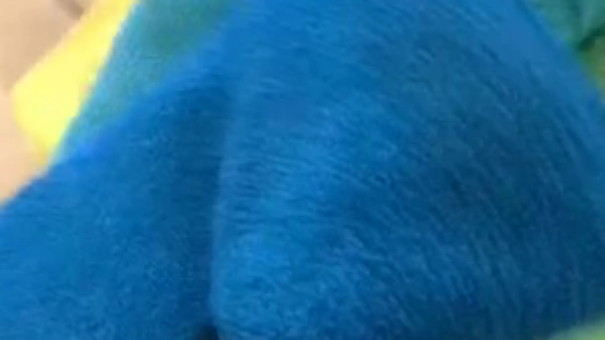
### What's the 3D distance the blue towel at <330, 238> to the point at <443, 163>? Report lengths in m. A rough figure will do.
0.02 m.

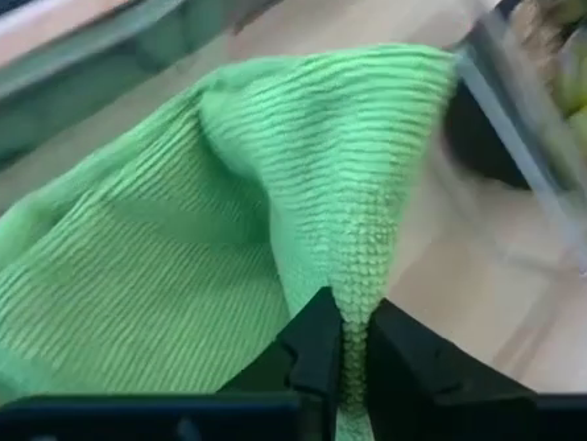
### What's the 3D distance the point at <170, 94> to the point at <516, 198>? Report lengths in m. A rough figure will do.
0.20 m.

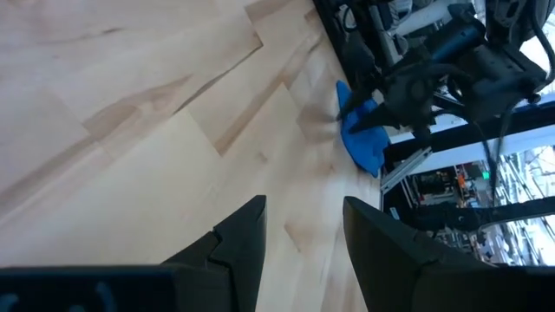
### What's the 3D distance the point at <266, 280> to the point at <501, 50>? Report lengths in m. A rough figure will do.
0.34 m.

